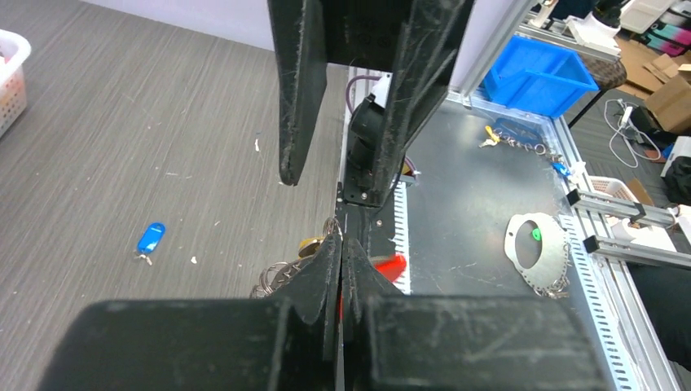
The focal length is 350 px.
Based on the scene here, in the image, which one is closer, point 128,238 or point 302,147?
point 302,147

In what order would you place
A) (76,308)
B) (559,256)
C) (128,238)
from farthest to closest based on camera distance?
(559,256) → (128,238) → (76,308)

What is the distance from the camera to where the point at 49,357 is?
388 millimetres

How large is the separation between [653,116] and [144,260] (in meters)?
3.49

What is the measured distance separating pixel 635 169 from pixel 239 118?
2.73m

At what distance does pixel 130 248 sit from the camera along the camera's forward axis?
47.4 cm

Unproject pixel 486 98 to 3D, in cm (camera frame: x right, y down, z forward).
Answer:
(35.8, -25.3, 89.0)

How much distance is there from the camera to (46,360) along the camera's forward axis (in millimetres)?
387

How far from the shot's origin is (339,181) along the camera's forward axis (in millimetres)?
630

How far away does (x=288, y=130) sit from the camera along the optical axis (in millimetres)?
138

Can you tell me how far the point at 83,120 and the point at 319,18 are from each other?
1.953ft

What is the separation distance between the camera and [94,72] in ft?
2.06

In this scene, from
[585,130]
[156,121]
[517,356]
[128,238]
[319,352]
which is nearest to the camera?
[517,356]

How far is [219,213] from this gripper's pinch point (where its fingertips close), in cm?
43.1

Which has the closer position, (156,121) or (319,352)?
(319,352)

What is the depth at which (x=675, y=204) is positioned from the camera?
222.0 centimetres

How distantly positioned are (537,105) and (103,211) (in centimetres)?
94.6

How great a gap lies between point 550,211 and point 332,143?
467 millimetres

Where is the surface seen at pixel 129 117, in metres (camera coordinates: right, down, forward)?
(-0.366, -0.136, 0.592)

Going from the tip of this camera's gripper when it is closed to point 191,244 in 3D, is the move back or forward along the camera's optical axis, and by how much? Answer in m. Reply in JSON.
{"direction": "forward", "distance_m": 0.349}

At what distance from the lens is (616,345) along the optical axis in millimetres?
579

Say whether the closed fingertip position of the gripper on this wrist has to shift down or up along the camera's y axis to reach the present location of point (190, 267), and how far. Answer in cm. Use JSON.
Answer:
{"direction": "down", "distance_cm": 7.8}

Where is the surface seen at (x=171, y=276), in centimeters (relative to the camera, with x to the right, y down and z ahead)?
(-23.2, 10.5, 46.8)

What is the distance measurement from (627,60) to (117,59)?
4.25m

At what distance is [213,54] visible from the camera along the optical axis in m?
0.73

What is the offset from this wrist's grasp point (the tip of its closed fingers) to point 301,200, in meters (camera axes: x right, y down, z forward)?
(-0.069, -0.013, 0.438)

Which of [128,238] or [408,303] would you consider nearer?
[408,303]
